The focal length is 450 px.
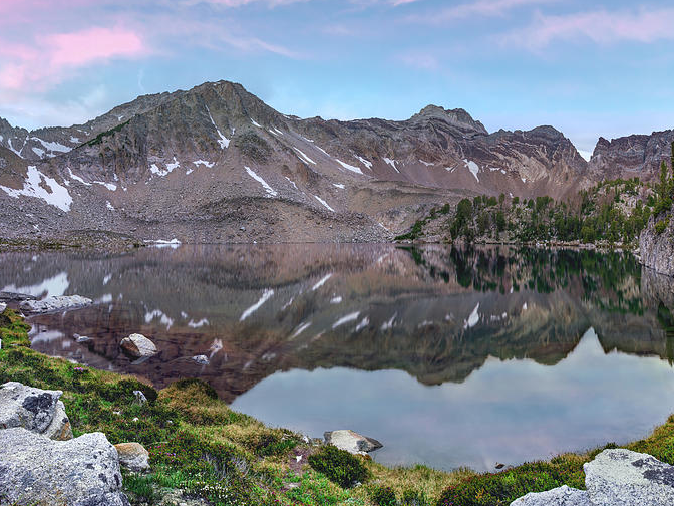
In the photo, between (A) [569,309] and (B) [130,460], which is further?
(A) [569,309]

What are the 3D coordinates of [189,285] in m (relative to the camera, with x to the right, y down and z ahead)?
(-20.34, 4.62, 64.58)

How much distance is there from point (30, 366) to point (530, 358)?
2896 centimetres

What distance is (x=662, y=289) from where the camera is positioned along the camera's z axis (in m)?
55.5

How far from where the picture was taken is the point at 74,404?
1755 centimetres

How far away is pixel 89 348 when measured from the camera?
108 feet

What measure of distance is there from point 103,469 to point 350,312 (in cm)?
3974

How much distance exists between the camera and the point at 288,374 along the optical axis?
27.8 metres

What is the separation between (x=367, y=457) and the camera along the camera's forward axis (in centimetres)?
1690

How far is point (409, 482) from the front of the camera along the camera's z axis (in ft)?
47.6

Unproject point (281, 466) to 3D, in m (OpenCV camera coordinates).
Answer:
(-1.77, 6.98, 14.74)

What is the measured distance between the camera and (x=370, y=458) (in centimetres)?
1698

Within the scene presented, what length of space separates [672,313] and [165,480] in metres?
47.4

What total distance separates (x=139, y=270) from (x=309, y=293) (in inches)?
1586

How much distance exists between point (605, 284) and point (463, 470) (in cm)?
6046

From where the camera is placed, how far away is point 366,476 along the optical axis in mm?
14803

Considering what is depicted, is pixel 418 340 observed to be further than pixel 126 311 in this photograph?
No

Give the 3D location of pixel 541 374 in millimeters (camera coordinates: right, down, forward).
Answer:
(12699, 7585, 26517)

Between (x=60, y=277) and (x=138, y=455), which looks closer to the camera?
(x=138, y=455)

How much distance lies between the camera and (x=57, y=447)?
8046mm

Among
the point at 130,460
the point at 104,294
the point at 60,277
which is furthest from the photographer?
the point at 60,277

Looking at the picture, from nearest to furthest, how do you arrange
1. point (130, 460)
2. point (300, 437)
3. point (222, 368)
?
point (130, 460)
point (300, 437)
point (222, 368)

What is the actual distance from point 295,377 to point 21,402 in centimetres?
1702
